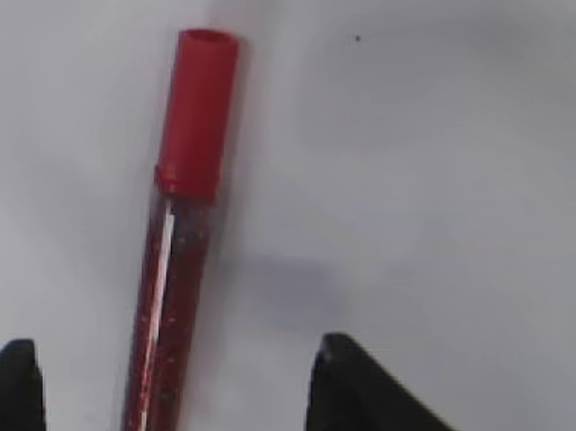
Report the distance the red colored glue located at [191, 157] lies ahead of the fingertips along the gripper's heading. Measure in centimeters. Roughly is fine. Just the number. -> 4
